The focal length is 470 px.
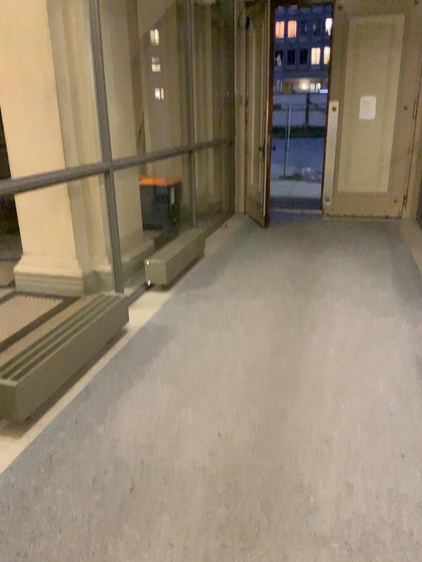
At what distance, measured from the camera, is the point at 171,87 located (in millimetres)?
4934

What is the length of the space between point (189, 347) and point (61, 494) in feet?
4.66

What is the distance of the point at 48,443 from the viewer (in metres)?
2.27

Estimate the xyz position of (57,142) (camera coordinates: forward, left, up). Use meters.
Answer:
(3.84, 1.26, 1.09)

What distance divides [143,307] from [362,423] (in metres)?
2.07

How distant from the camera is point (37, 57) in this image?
11.9ft

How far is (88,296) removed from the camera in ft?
13.7

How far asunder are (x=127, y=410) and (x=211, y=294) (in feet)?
6.02

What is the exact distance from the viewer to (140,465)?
2121mm

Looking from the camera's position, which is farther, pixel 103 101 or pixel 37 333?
pixel 103 101

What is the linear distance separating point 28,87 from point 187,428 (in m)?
2.98

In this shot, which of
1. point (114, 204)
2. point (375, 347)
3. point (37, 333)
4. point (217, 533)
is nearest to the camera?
point (217, 533)

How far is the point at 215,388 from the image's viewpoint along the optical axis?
2721mm

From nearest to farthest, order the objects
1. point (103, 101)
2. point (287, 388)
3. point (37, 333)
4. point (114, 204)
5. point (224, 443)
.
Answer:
1. point (224, 443)
2. point (287, 388)
3. point (37, 333)
4. point (103, 101)
5. point (114, 204)

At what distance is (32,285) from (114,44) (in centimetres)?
228

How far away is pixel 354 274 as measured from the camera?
15.2 feet

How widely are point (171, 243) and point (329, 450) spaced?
2762 mm

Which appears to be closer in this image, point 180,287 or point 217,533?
point 217,533

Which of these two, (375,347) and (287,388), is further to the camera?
(375,347)

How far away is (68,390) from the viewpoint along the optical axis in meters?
2.67

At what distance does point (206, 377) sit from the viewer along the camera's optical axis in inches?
112

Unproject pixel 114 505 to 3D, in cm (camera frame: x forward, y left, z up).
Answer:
(190, 39, -94)

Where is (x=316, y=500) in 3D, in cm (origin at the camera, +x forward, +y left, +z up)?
(191, -44, -92)
